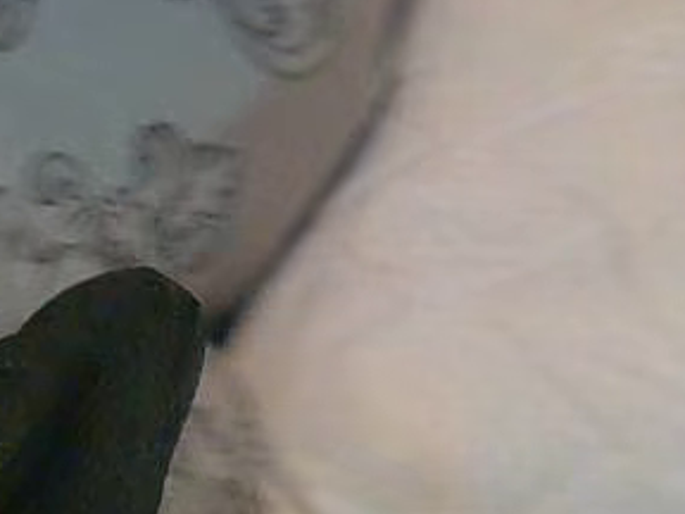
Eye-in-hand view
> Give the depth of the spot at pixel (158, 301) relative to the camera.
That's 0.096 m.
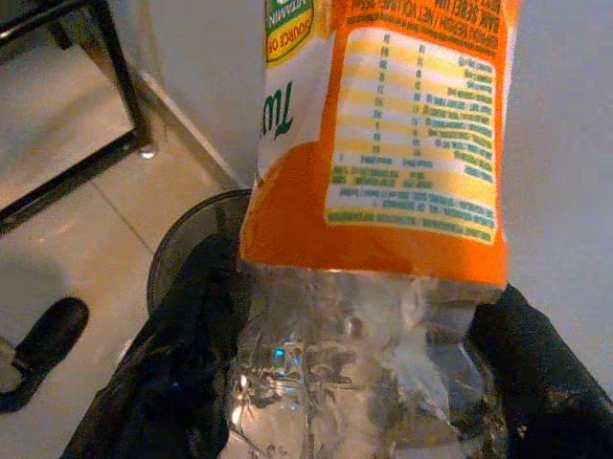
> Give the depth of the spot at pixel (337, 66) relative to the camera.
That's 0.063 m.
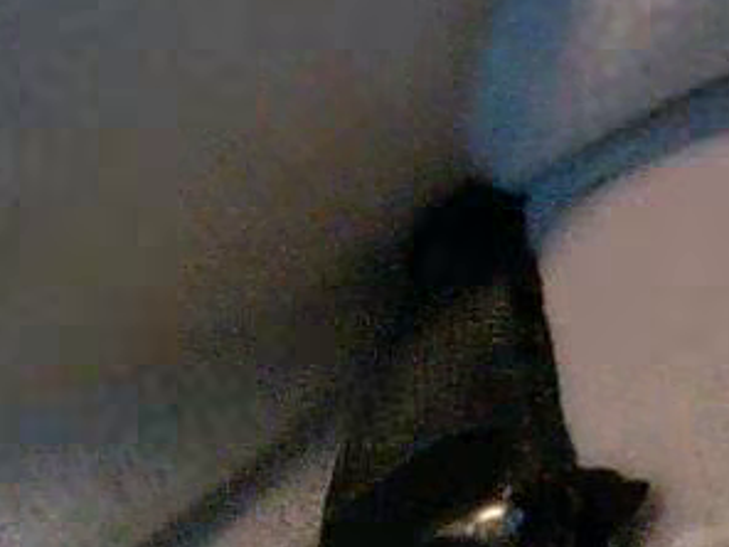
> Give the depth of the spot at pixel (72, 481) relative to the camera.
That's 0.084 m.
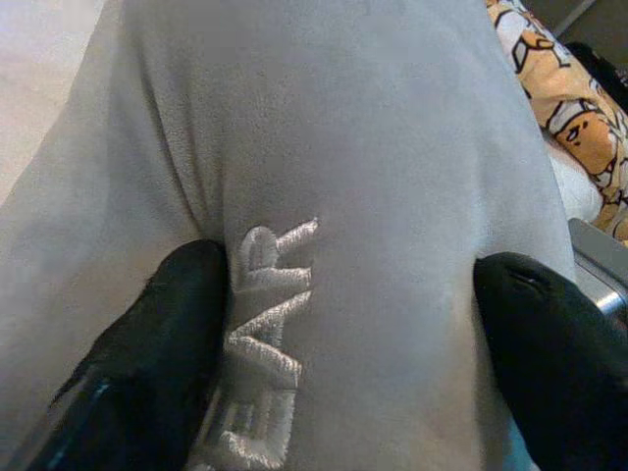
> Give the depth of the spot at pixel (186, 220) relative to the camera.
That's 0.103 m.
